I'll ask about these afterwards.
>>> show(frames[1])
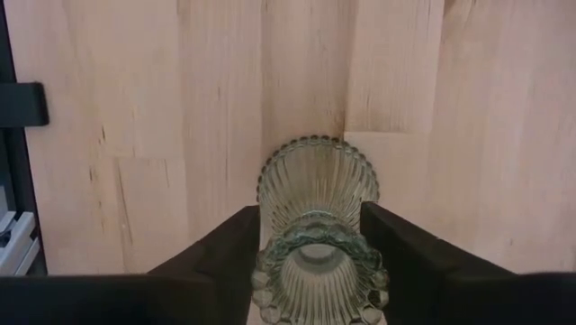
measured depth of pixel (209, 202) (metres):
0.18
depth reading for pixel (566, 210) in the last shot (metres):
0.16
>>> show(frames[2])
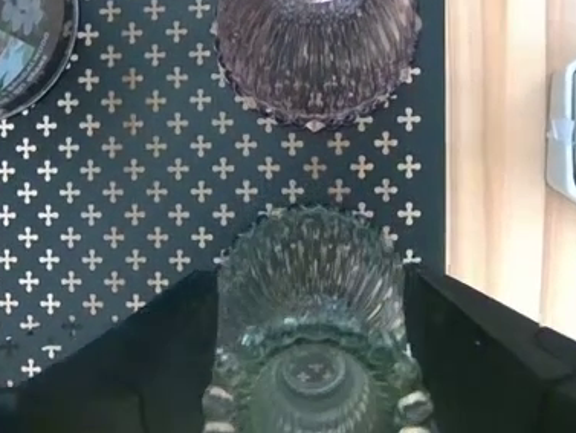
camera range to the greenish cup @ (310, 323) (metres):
0.09
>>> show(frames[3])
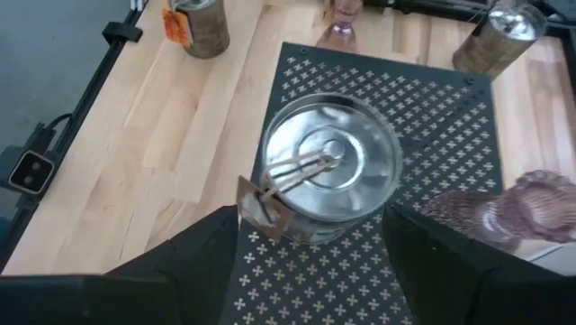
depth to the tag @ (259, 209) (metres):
0.17
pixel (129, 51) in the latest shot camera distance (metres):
0.46
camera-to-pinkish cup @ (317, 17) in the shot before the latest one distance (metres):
0.12
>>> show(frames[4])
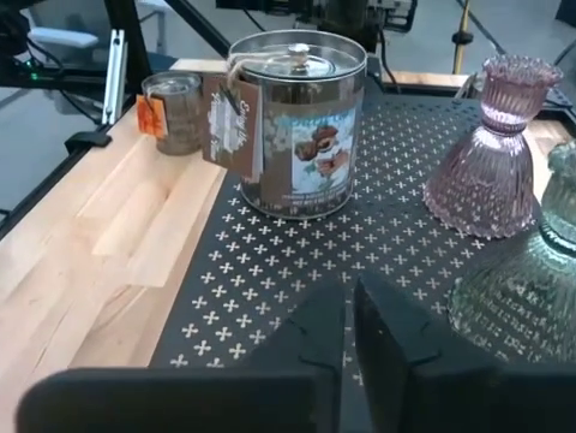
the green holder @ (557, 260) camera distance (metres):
0.14
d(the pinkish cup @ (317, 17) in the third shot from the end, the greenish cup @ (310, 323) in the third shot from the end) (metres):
0.07
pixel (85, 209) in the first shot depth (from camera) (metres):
0.19
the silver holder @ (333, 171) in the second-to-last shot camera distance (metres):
0.16
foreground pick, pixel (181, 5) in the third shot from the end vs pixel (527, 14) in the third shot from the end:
pixel (181, 5) in the third shot from the end
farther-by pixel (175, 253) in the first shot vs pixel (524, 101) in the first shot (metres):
0.04
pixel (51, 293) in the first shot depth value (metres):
0.03
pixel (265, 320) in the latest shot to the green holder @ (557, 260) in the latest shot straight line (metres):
0.13
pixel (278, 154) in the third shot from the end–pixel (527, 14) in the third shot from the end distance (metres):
0.22
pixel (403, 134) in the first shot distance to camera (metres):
0.16
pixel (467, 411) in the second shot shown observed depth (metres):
0.08
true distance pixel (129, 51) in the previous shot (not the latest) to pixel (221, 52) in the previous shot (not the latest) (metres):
0.15
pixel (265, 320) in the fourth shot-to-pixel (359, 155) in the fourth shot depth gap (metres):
0.11
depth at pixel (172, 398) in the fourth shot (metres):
0.04
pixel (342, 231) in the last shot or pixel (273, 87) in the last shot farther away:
pixel (342, 231) in the last shot
